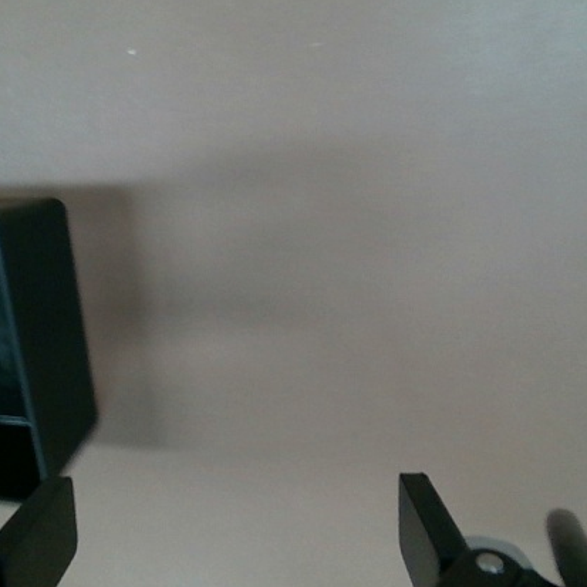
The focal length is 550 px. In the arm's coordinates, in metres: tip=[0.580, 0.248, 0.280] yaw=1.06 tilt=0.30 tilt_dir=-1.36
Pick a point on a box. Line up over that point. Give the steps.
Box: pixel (50, 346)
Where the gripper would land: (339, 250)
Error right in the picture: about -0.215 m
Error up in the picture: about -0.069 m
Picture right, in the arm's axes = (cos(yaw), sin(yaw)) = (cos(1.06), sin(1.06)) = (0.489, 0.872)
Picture up, in the arm's axes = (-sin(yaw), cos(yaw)) = (-0.872, 0.489)
Move = error right * picture right + error up * picture up = -0.215 * (0.489, 0.872) + (-0.069) * (-0.872, 0.489) = (-0.045, -0.221) m
Goal = tip + move = (0.580, 0.248) + (-0.045, -0.221) = (0.535, 0.027) m
Distance to move = sqrt((-0.045)^2 + (-0.221)^2) = 0.226 m
Lined up before the move (within 0.02 m)? 0.226 >= 0.02, so no
